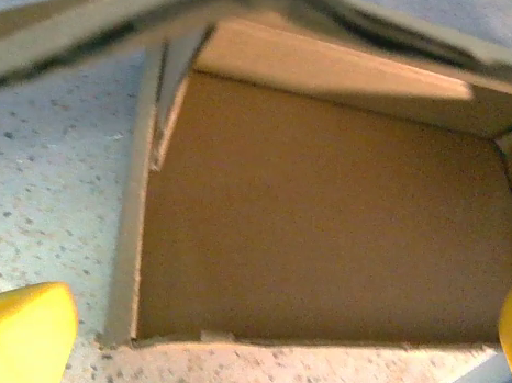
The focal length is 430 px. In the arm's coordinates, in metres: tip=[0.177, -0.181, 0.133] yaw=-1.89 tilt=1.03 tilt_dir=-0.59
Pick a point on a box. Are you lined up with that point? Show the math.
Box: pixel (354, 168)
Going straight down, the gripper lands at: (175, 345)
Offset right in the picture ≈ 0.099 m
Offset up in the picture ≈ 0.109 m
Picture right, in the arm's axes = (cos(yaw), sin(yaw)) = (cos(-1.89), sin(-1.89)) = (-0.314, -0.949)
Picture up, in the arm's axes = (-sin(yaw), cos(yaw)) = (0.949, -0.314)
Move = offset right × picture right + offset up × picture up = 0.099 × (-0.314, -0.949) + 0.109 × (0.949, -0.314) = (0.072, -0.128) m
Goal = tip + move = (0.177, -0.181) + (0.072, -0.128) = (0.249, -0.309) m
Length of the move = √(0.072² + (-0.128)²) = 0.147 m
Lined up (within 0.02 m)? 0.147 ≥ 0.02, so no
